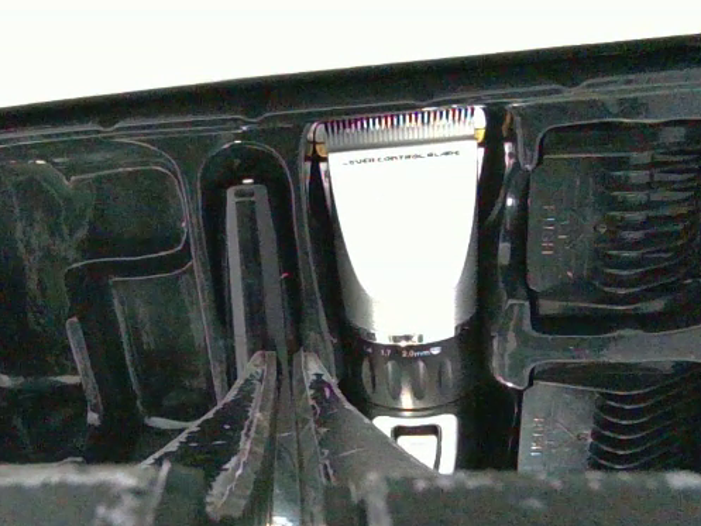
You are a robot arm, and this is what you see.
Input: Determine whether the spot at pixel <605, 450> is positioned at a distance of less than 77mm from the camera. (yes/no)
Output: No.
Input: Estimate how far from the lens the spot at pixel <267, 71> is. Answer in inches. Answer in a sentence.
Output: The camera sees the spot at pixel <267, 71> at a depth of 5.2in.
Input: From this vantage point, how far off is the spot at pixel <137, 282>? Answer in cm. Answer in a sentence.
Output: From where the picture was taken, the spot at pixel <137, 282> is about 19.5cm away.
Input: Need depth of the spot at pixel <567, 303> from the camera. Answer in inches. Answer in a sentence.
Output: The camera sees the spot at pixel <567, 303> at a depth of 6.3in.
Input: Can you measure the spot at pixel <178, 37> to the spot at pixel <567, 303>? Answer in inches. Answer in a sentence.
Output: The spot at pixel <178, 37> and the spot at pixel <567, 303> sit about 4.5in from each other.
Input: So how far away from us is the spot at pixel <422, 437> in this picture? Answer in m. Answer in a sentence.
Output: The spot at pixel <422, 437> sits 0.172m from the camera.
